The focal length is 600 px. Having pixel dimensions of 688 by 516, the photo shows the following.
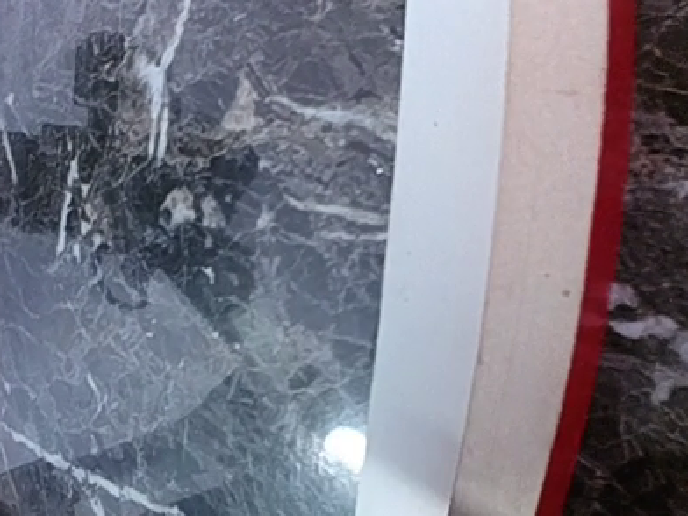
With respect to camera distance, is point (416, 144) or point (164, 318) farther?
point (164, 318)

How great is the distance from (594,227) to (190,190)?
10.8cm

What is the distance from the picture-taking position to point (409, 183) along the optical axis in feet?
0.382

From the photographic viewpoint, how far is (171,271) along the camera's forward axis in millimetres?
169

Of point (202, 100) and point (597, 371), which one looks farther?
point (202, 100)

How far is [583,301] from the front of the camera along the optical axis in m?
0.097

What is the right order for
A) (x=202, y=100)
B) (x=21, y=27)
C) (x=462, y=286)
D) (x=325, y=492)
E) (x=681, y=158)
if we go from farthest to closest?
1. (x=21, y=27)
2. (x=202, y=100)
3. (x=325, y=492)
4. (x=462, y=286)
5. (x=681, y=158)

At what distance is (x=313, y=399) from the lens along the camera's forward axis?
5.42 inches

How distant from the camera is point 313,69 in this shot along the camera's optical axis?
134mm

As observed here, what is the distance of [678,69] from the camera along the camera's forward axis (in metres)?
0.087

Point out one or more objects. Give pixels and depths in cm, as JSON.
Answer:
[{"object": "mat strip", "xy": [446, 341], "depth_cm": 11.2}]

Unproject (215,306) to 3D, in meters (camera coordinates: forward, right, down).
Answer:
(0.157, -0.034, 0.013)

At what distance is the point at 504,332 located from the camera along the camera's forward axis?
10.5 cm

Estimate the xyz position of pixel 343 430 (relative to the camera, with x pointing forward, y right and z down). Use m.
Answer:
(0.132, 0.000, 0.039)

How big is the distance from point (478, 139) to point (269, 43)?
0.207 feet

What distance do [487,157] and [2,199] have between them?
9.17 inches

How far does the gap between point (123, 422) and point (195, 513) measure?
4.3 cm

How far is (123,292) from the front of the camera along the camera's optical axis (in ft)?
0.608
